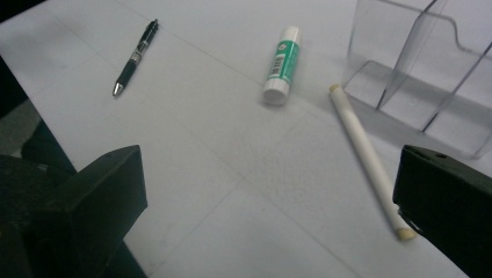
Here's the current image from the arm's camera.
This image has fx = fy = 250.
deeper object, the glue stick at (x=281, y=65) vs the pen = The pen
width of the glue stick at (x=281, y=65) = 2.4 centimetres
sensor-to-white stick at (x=364, y=156) distance = 20.8 centimetres
est. distance the pen at (x=136, y=56) to the white stick at (x=364, y=156) = 30.1 centimetres
